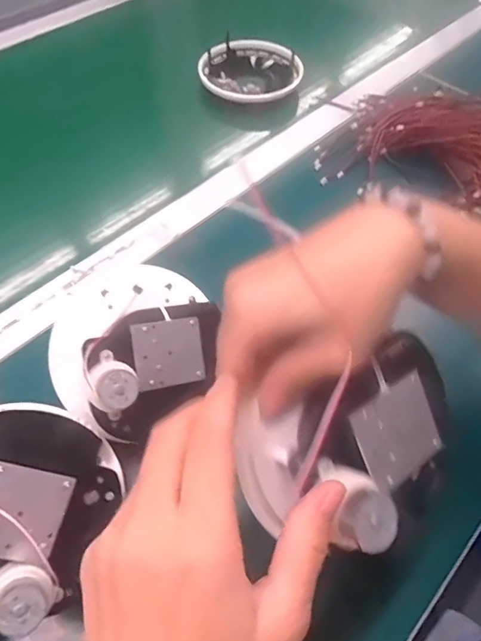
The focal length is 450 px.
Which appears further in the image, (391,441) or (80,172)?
(80,172)

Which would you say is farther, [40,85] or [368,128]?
[40,85]

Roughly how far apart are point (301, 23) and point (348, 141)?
58.6cm

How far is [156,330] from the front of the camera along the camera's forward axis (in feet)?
1.007

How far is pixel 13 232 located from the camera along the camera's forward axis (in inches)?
47.35

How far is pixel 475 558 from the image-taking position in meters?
0.901

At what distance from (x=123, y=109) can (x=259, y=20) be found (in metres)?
0.377

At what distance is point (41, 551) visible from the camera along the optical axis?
0.249 m

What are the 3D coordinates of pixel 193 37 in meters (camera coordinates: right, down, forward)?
(-0.102, -0.611, 0.977)

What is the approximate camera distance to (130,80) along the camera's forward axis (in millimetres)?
1058

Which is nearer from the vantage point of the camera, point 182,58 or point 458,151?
point 458,151

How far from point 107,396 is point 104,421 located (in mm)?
35

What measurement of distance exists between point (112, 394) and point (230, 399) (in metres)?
0.121

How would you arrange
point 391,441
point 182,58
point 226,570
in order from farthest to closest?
point 182,58 > point 391,441 > point 226,570

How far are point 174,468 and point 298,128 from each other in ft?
1.677

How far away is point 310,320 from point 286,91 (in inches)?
19.93

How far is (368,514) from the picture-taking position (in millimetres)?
191

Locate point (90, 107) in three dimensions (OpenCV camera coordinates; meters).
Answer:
(-0.363, -0.515, 1.095)

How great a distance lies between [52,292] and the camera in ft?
1.353

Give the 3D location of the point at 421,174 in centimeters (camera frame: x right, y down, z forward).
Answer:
(19.6, -15.8, 49.1)

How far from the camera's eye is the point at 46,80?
1.043 meters

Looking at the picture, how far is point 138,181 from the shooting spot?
3.995 feet

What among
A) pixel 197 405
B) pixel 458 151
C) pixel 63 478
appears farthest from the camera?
pixel 458 151
